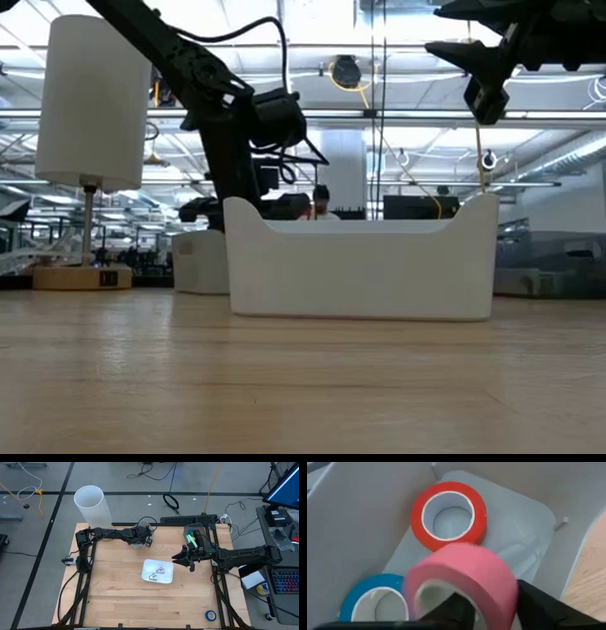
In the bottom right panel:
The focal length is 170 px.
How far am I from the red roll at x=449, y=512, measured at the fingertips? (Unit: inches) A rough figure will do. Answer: 3 in.
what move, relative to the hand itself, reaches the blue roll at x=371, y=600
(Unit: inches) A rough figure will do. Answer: Left by 4 in, down by 1 in, forward by 1 in.
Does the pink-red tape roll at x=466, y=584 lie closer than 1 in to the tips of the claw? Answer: No.
